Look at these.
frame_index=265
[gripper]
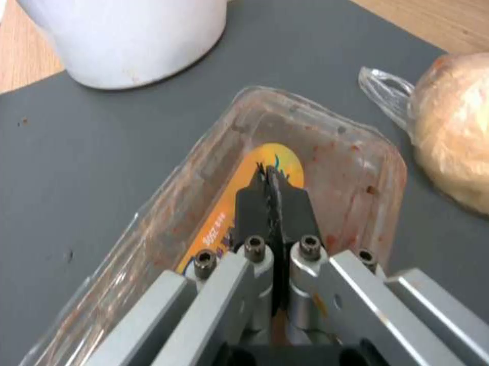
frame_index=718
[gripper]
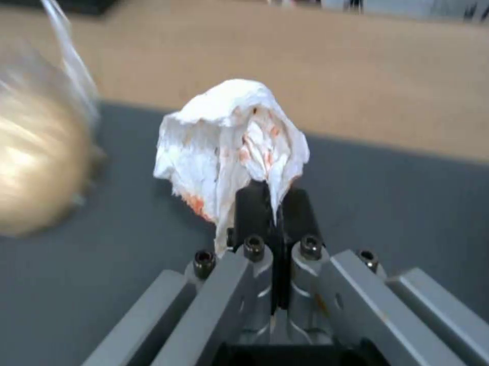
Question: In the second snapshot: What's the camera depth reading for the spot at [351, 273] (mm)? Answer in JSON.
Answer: {"answer_mm": 75}

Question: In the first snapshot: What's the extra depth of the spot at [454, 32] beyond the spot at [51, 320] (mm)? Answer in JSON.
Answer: {"answer_mm": 102}

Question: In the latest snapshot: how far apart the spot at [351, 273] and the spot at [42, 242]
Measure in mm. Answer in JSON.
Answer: {"answer_mm": 177}

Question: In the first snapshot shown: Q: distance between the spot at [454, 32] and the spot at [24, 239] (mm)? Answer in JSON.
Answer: {"answer_mm": 385}

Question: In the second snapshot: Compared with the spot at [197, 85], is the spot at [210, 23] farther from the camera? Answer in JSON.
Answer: {"answer": true}

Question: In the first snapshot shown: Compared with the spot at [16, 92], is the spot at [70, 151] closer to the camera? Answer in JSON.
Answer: {"answer": true}

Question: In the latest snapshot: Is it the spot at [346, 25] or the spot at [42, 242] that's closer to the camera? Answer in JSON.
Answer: {"answer": "spot at [42, 242]"}

